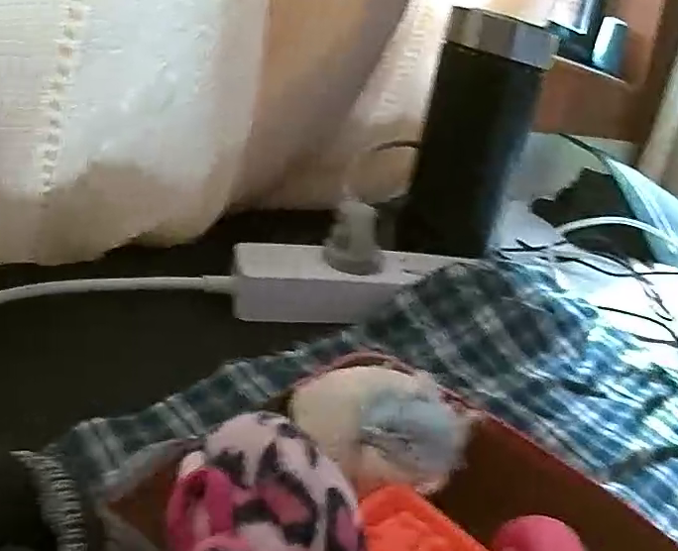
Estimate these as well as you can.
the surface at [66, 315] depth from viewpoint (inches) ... 12
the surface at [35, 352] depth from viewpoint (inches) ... 11
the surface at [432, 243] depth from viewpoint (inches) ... 16
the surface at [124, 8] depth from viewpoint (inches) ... 10
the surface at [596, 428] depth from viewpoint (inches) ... 12
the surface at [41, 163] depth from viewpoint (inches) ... 11
